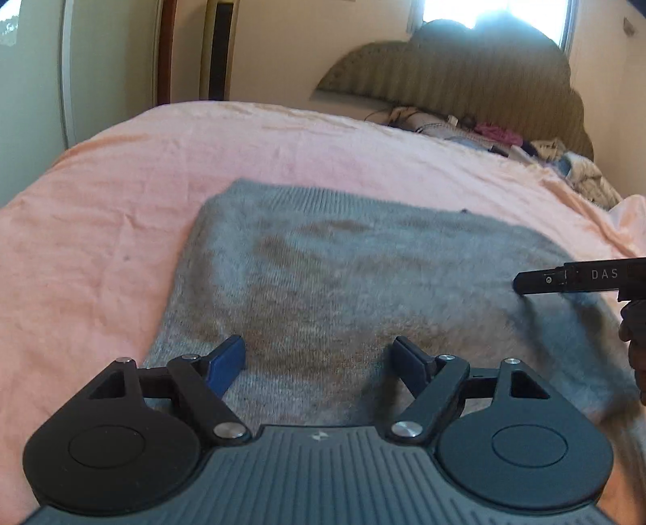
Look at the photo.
Of pixel (x=447, y=129) and pixel (x=532, y=193), the one nearer the lens is pixel (x=532, y=193).
Of pixel (x=297, y=330) and pixel (x=422, y=52), the one nearer the lens is pixel (x=297, y=330).
Of pixel (x=125, y=46) and pixel (x=272, y=173), the one nearer the lens is pixel (x=272, y=173).
The segment joining pixel (x=532, y=193) and pixel (x=272, y=173) has a length of 54.3 centimeters.
Seen from the camera, pixel (x=259, y=349) lies at a depth of 15.1 centimeters.
Going straight from pixel (x=125, y=46) to pixel (x=422, y=52) covers 128.8 centimeters.
